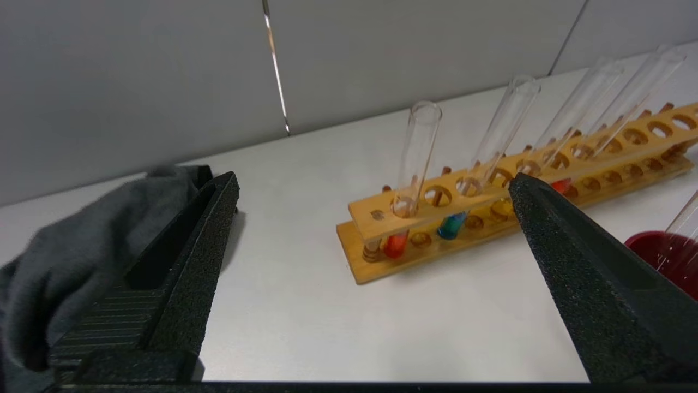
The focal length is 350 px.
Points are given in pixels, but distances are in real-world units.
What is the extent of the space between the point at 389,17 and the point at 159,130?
28.8cm

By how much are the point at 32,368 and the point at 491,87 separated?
0.58 m

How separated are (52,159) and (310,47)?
0.31 metres

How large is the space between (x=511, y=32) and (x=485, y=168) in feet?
0.93

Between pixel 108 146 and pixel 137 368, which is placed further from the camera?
pixel 108 146

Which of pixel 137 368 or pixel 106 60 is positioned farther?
pixel 106 60

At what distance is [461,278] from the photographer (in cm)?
33.6

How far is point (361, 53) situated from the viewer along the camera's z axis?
1.334 ft

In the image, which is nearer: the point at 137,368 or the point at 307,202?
the point at 137,368

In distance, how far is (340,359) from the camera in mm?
294

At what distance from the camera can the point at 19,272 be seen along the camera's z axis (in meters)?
0.27

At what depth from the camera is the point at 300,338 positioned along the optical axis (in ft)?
1.00

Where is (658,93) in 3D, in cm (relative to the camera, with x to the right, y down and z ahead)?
(44.6, -14.3, 49.7)

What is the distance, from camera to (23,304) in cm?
24.9

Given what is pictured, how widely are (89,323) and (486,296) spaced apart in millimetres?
321

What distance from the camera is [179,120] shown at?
1.314 ft

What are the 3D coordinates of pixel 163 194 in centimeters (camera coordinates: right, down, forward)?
(-17.3, 0.1, 33.3)

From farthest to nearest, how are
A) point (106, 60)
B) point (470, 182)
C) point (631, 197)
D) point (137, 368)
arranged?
point (631, 197) → point (106, 60) → point (470, 182) → point (137, 368)

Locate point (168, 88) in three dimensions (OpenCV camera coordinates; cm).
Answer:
(-18.6, -11.1, 36.8)

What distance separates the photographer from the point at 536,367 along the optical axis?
0.943 feet

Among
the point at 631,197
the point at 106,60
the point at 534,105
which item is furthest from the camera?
the point at 534,105

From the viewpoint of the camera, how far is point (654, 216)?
0.37 m

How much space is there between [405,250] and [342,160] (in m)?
0.15
